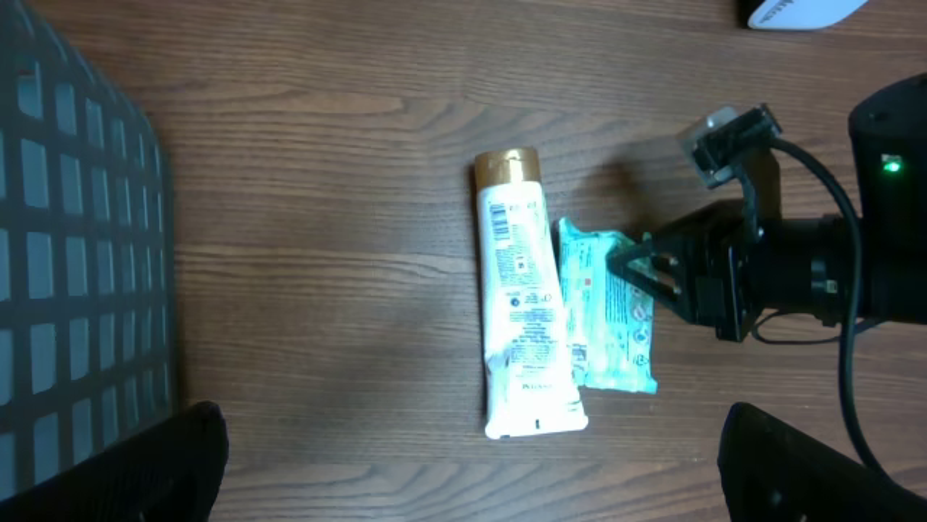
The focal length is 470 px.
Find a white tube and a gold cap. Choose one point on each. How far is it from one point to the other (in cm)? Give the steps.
White tube: at (536, 406), depth: about 34.0 cm
Gold cap: at (510, 166), depth: about 33.1 cm
Offset in the image plane: about 17.3 cm
Depth offset = 34.0 - 33.1 = 0.9 cm
Straight-line distance = sqrt(offset in the image plane^2 + depth offset^2) = sqrt(17.3^2 + 0.9^2) = 17.3 cm
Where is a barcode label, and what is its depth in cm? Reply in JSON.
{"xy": [497, 209], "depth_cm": 33.1}
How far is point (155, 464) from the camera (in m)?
0.075
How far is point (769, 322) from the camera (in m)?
0.399
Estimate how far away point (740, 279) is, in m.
0.285
